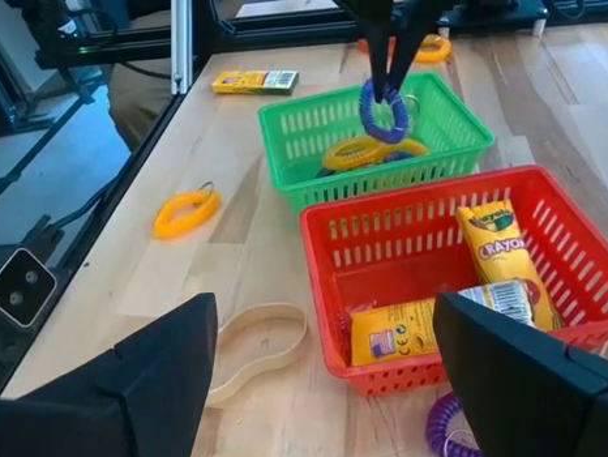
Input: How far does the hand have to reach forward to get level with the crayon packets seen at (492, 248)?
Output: Roughly 5.1 in
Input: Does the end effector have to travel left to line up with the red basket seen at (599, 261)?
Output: No
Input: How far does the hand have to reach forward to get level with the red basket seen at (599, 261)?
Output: Roughly 4.0 in
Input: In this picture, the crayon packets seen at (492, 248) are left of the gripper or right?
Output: Right
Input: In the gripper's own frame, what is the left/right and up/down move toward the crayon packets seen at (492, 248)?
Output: Right 4.1 in, then down 1.5 in
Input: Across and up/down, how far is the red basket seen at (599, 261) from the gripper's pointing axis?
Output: Right 5.7 in, then down 1.3 in
